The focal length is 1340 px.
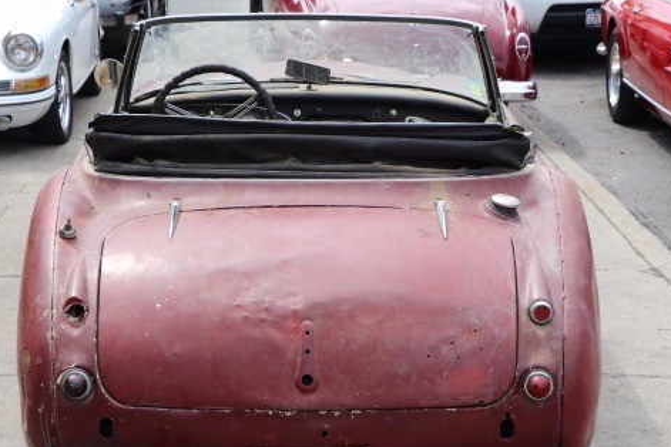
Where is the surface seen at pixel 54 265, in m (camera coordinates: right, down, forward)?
(-0.77, 0.12, 3.69)

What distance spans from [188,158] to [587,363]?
4.47 ft

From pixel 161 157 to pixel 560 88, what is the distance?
8381 millimetres

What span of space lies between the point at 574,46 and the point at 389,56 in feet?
26.9

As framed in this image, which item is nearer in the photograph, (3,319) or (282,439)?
(282,439)

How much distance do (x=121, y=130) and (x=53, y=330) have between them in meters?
0.86

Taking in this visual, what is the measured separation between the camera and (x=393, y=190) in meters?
3.95

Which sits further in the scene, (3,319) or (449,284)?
(3,319)

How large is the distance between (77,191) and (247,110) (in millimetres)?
948

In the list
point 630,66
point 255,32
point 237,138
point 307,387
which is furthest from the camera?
point 630,66

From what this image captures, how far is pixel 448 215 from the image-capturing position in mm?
3853

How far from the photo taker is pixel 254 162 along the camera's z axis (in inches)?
161

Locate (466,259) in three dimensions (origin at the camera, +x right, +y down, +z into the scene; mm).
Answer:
(356, 99, 3662)

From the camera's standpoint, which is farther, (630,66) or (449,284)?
(630,66)

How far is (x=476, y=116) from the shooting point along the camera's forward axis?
4.98 metres

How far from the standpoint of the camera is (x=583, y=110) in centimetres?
1109

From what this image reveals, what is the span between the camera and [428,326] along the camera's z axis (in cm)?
349

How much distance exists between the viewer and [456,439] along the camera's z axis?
11.3 ft

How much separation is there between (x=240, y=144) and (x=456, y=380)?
41.8 inches

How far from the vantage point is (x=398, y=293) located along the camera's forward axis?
3.53m

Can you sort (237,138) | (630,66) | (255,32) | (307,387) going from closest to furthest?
(307,387) → (237,138) → (255,32) → (630,66)

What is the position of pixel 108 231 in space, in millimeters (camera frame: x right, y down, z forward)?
(-641, 22, 3792)

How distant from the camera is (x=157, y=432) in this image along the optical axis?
3430 mm
